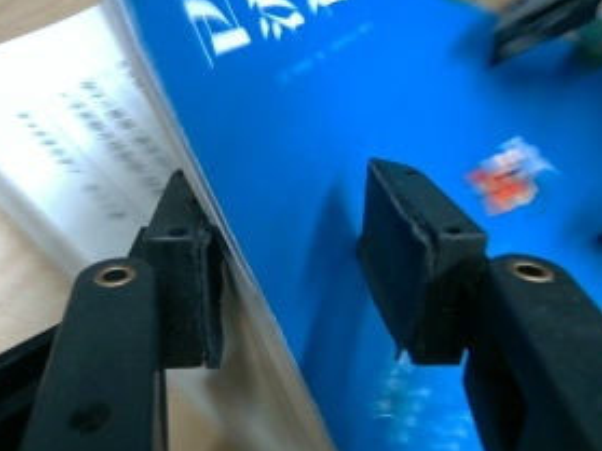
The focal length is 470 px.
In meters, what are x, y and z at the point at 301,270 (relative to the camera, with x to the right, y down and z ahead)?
(0.000, 0.009, 0.096)

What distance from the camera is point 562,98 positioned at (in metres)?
0.181

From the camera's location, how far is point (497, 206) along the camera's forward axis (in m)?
0.136

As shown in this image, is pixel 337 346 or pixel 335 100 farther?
pixel 335 100

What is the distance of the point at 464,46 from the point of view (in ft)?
0.553

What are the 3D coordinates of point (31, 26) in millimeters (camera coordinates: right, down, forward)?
(-95, -70, 155)

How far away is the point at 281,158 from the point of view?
4.08 inches

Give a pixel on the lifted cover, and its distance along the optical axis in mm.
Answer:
[406, 93], 142 mm

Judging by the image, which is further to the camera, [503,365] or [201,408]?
[201,408]

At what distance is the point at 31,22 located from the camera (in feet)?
0.510

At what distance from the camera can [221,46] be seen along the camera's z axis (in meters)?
0.105

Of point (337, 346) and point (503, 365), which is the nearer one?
point (503, 365)

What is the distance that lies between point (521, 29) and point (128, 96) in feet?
0.442

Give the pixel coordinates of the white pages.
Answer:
[57,139]

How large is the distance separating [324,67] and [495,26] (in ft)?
0.241

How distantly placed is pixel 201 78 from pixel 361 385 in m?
0.071

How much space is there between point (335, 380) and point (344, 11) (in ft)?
0.356

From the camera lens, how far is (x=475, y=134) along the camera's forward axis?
0.149 meters

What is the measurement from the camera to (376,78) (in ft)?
0.449
